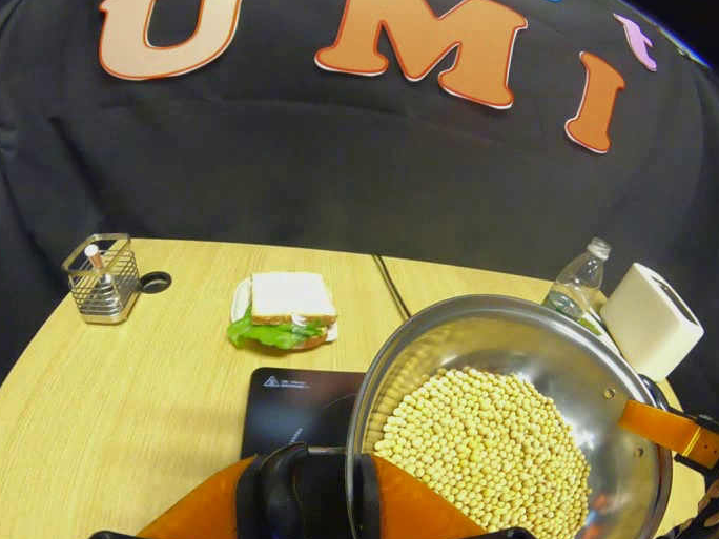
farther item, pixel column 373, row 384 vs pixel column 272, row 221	pixel column 272, row 221
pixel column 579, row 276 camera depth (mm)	388
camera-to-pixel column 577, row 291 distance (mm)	392
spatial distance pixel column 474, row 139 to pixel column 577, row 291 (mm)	351
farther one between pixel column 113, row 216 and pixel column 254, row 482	pixel column 113, row 216
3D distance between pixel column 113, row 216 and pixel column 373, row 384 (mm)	696
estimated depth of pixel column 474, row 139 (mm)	555
